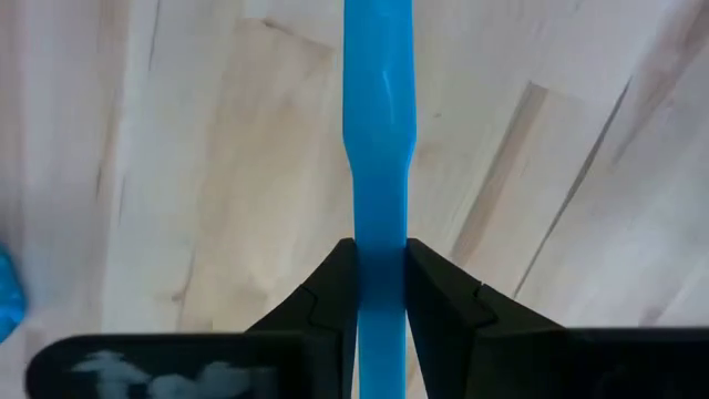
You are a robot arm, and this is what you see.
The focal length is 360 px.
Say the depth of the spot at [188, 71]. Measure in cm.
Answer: 16.2 cm
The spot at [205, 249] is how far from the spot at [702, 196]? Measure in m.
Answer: 0.258 m
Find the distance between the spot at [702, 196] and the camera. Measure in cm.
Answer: 18.1 cm
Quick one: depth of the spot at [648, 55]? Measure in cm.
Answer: 16.0 cm
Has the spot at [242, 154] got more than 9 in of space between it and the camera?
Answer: nope
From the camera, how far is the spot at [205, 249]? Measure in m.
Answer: 0.191 m
